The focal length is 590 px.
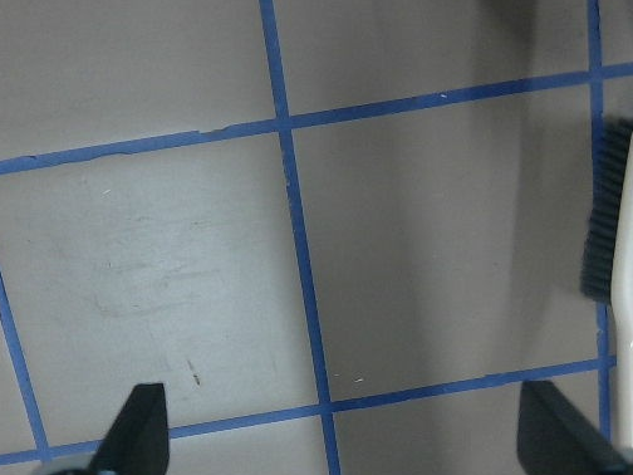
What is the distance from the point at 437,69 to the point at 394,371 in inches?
9.55

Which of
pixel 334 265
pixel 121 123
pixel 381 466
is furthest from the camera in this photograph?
pixel 381 466

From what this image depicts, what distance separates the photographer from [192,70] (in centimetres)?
43.0

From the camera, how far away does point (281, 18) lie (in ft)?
1.404

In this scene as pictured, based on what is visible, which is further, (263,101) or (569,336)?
(569,336)

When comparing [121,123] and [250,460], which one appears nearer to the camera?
[121,123]

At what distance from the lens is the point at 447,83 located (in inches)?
17.56

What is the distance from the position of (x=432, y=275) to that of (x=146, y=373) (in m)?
0.246

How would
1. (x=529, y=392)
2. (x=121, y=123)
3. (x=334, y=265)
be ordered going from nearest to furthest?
1. (x=529, y=392)
2. (x=121, y=123)
3. (x=334, y=265)

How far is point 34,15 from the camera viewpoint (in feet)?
1.359

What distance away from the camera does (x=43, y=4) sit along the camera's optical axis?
1.357 feet

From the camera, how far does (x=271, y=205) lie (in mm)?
454

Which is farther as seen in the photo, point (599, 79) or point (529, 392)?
point (599, 79)

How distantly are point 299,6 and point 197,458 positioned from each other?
0.371 metres

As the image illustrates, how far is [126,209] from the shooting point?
1.466ft

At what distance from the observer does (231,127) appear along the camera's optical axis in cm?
44.1

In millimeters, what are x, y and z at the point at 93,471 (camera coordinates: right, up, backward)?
(-41, -43, -105)

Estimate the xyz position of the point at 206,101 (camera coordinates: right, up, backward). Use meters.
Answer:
(-0.081, 0.101, -0.435)

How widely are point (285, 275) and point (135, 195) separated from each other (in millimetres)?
132

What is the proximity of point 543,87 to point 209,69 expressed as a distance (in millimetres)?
252

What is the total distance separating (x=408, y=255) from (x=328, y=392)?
0.436ft

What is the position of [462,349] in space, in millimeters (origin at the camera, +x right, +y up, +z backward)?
(122, -94, -490)

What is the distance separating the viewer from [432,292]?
47.8 centimetres
